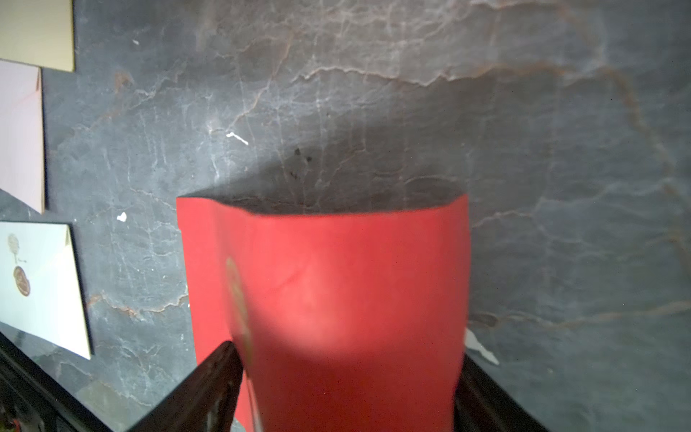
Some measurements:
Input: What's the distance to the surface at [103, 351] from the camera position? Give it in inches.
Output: 8.0 in.
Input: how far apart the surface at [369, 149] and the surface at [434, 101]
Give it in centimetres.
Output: 2.8 cm.
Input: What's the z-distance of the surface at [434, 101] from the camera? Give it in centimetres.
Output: 8.7 cm.
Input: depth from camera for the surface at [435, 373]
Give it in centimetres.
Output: 7.0 cm.
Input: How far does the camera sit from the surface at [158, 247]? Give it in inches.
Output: 6.2 in.
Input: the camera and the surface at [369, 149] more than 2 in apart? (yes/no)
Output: Yes.
